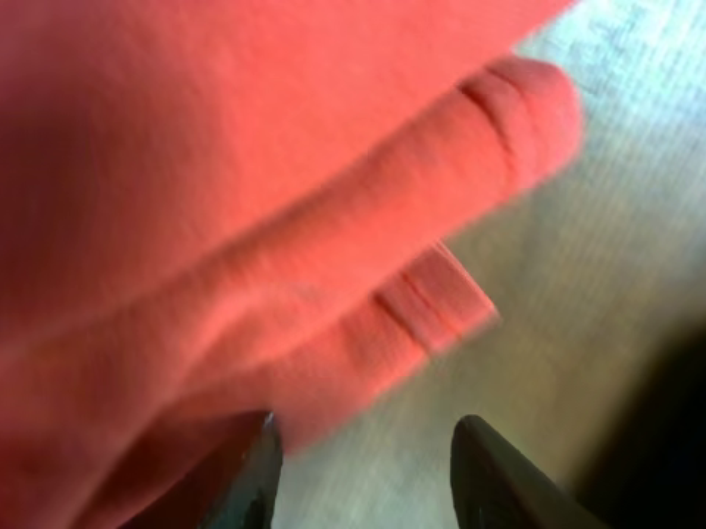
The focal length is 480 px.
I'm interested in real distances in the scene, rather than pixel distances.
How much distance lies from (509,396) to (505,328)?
21mm

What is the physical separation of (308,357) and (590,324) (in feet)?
0.252

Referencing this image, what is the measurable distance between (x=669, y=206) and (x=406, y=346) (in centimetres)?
7.6

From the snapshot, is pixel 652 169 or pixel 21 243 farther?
pixel 652 169

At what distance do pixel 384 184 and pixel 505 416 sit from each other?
8.4cm

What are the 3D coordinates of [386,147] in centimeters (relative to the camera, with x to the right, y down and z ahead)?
(0.5, -1.9, 7.8)

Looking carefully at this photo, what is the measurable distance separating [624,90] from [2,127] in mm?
115

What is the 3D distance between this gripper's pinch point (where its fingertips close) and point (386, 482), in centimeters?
4.6

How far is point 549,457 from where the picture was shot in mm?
138

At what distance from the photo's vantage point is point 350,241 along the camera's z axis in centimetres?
8.0

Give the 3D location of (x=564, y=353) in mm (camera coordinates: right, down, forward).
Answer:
(56, 24, 125)

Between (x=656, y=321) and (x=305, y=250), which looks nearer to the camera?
(x=305, y=250)

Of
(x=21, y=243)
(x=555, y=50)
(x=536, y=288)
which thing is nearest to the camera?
(x=21, y=243)

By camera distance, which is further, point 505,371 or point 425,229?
point 505,371

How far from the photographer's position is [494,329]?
4.68 inches

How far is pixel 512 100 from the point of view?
0.078 metres

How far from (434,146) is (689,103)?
0.070 metres

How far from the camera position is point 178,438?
0.308ft

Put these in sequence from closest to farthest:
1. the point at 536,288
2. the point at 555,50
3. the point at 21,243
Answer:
1. the point at 21,243
2. the point at 555,50
3. the point at 536,288

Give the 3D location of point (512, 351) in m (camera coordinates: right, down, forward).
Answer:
(0.041, 0.023, 0.122)

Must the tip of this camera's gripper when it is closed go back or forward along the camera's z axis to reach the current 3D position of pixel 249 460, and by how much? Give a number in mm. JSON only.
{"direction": "back", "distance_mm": 20}

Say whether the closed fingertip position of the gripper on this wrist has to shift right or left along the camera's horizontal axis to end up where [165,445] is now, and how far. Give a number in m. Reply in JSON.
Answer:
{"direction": "left", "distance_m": 0.039}

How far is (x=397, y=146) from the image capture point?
0.078 metres

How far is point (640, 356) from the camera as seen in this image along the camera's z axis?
5.09 inches

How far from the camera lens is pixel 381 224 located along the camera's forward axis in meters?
0.080

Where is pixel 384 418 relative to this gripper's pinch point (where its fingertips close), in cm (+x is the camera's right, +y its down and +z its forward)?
(0.6, 0.5, 2.9)

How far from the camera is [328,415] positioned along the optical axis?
97mm
